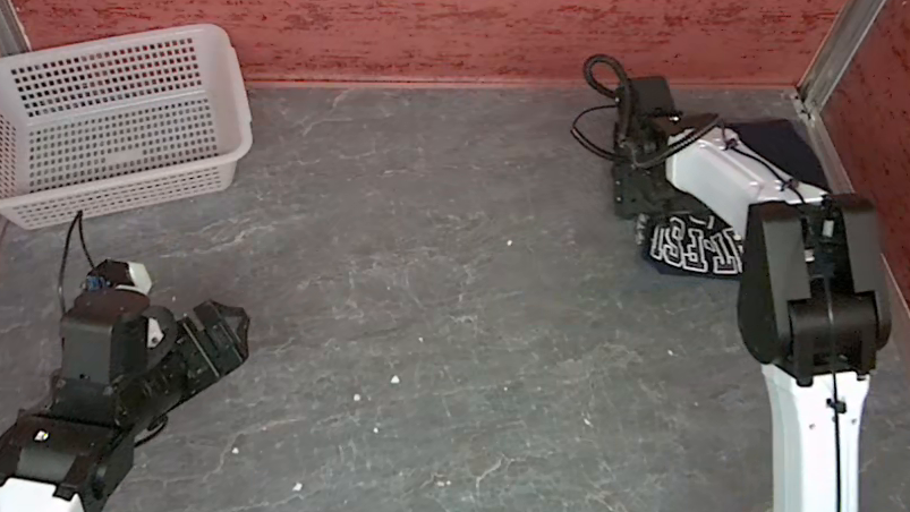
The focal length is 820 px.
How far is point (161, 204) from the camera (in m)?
1.078
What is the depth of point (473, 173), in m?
1.139
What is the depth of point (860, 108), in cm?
117.5
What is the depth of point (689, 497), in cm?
86.7
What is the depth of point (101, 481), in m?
0.576
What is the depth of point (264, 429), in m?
0.904
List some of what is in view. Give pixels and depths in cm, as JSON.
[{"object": "white plastic laundry basket", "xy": [58, 134], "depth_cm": 116.8}]
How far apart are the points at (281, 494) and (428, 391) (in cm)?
19.6
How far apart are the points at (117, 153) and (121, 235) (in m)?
0.142
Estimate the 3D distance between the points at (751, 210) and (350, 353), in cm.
49.3
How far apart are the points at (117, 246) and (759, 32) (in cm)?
95.3
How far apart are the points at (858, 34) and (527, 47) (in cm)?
46.5
